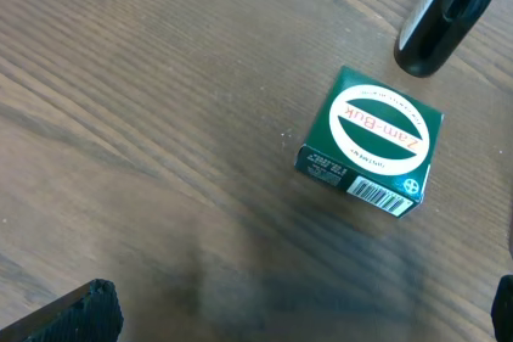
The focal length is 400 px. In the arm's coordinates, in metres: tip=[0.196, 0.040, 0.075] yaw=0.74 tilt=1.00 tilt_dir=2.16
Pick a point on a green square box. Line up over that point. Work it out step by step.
Green square box: at (368, 147)
Where the gripper would land: (245, 337)
Gap right in the picture ≈ 0.051 m
Gap up in the picture ≈ 0.087 m
Picture right, in the arm's axes = (cos(yaw), sin(yaw)) = (cos(0.74), sin(0.74)) = (0.738, 0.674)
Picture up, in the arm's axes = (-sin(yaw), cos(yaw)) = (-0.674, 0.738)
Move = gap right · picture right + gap up · picture up = 0.051 · (0.738, 0.674) + 0.087 · (-0.674, 0.738) = (-0.021, 0.099) m
Target = tip + move = (0.196, 0.040) + (-0.021, 0.099) = (0.175, 0.139) m
Length of the move = √((-0.021)² + 0.099²) = 0.101 m
Lined up before the move (within 0.02 m)? 0.101 ≥ 0.02, so no
